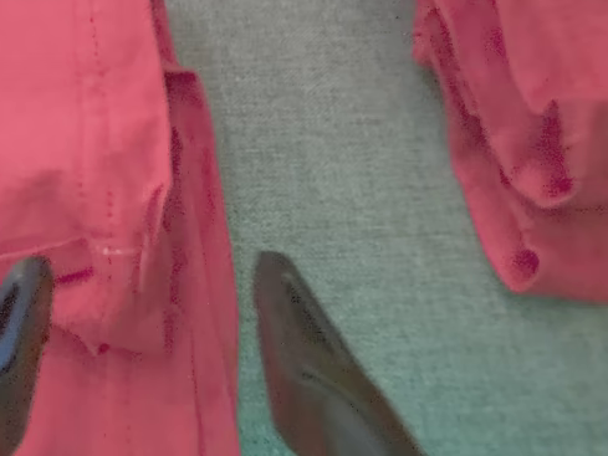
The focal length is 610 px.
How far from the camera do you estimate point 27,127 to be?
0.112 meters

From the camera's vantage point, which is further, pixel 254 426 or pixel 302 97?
pixel 302 97

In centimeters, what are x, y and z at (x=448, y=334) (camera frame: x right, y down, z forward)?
(2.7, 2.1, 13.1)

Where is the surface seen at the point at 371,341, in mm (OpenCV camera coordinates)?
(13, 22, 128)

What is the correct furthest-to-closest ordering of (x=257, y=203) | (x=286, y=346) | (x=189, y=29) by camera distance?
1. (x=189, y=29)
2. (x=257, y=203)
3. (x=286, y=346)

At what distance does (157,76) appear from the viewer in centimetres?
11.8

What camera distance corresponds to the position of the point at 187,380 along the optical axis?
0.110m

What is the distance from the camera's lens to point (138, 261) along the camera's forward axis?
0.102m

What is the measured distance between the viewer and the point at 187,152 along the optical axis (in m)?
0.131

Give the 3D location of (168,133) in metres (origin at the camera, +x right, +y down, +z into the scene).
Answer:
(-0.025, -0.018, 0.112)

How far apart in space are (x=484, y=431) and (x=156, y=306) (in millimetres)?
65

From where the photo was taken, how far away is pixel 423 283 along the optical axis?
135 mm

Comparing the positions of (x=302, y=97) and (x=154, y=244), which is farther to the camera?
(x=302, y=97)

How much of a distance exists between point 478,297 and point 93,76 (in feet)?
0.293

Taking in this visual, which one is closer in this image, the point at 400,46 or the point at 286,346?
the point at 286,346

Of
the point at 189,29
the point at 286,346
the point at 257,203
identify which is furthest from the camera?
the point at 189,29

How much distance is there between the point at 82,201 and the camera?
10.3cm

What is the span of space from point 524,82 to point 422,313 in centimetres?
4.7

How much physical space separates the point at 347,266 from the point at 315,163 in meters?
0.026

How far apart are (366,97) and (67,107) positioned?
0.073 meters

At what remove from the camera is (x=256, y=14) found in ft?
0.538

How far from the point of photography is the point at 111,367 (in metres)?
0.109

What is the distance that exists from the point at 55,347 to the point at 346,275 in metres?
0.061
